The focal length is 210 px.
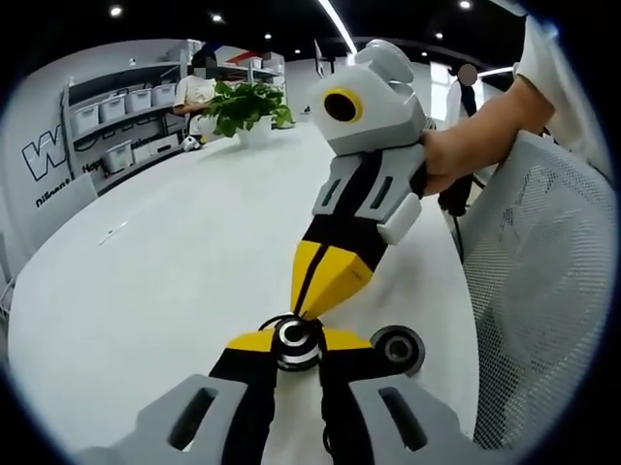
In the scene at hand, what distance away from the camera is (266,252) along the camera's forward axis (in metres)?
0.226

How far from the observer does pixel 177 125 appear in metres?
2.014

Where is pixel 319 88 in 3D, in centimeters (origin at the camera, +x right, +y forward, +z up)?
(0.7, 11.4, 10.2)

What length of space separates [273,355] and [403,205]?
10.5 cm

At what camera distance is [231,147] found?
84.2 cm

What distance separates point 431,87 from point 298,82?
325.5 cm

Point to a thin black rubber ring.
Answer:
[276,320]

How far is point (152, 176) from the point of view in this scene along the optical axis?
0.626 m

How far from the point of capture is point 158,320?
0.148 m

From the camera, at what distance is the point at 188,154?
0.914 m

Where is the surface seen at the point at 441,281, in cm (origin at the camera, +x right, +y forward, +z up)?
(13.6, 17.5, -4.5)

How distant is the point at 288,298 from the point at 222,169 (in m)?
0.508

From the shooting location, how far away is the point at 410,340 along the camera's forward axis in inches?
4.45

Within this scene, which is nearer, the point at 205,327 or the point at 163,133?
the point at 205,327

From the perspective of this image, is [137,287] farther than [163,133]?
No

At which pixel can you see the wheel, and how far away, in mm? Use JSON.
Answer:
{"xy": [294, 345], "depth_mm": 114}

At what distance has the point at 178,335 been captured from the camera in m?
0.138

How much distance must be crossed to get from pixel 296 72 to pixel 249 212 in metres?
5.468

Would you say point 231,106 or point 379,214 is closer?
point 379,214
